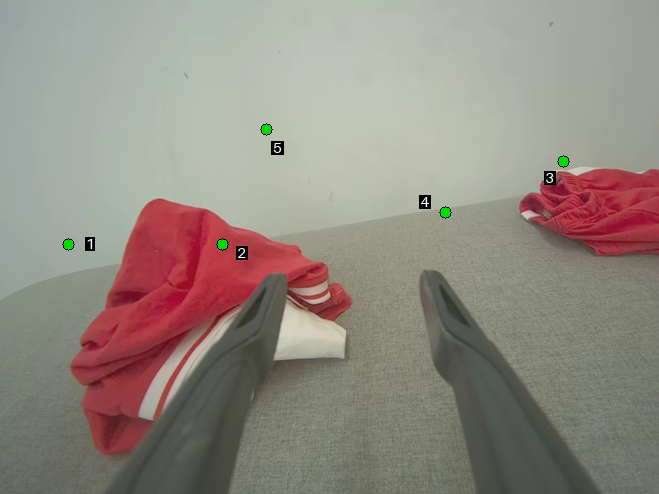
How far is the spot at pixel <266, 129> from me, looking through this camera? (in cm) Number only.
61.4

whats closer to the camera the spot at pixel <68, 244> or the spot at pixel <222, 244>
spot at pixel <222, 244>

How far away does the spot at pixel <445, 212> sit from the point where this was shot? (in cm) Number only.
44.1

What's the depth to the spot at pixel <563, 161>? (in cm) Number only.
54.6

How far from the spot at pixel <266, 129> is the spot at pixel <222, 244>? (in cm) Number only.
43.6

